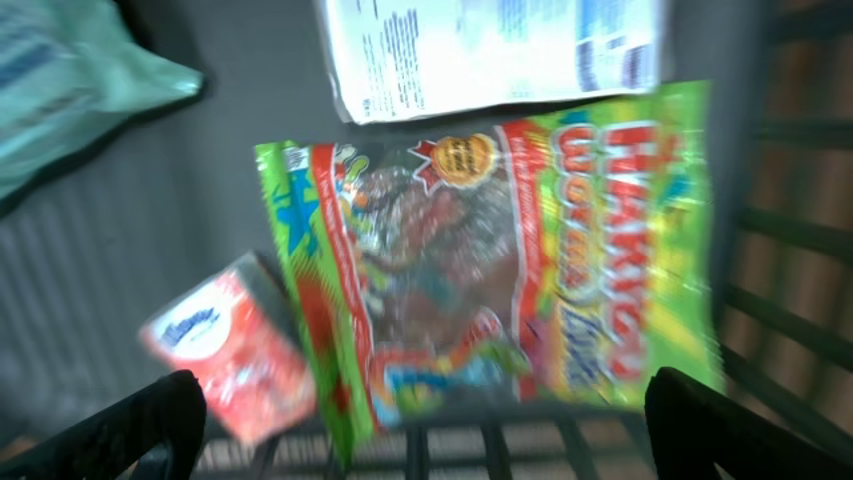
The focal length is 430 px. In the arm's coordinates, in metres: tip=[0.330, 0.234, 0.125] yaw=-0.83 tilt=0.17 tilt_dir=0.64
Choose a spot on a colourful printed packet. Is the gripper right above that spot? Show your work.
Colourful printed packet: at (493, 252)
Going straight down, the gripper lands at: (422, 266)
Error right in the picture ≈ 0.027 m
Error up in the picture ≈ 0.006 m
Picture right, in the arm's axes = (cos(yaw), sin(yaw)) = (cos(-0.83), sin(-0.83)) = (0.675, -0.738)
Picture up, in the arm's axes = (-sin(yaw), cos(yaw)) = (0.738, 0.675)
Move = error right × picture right + error up × picture up = 0.027 × (0.675, -0.738) + 0.006 × (0.738, 0.675) = (0.023, -0.016) m
Target = tip + move = (0.330, 0.234) + (0.023, -0.016) = (0.353, 0.218) m
Distance to move = √(0.023² + (-0.016)²) = 0.028 m
Lined up (within 0.02 m)? 0.028 ≥ 0.02, so no
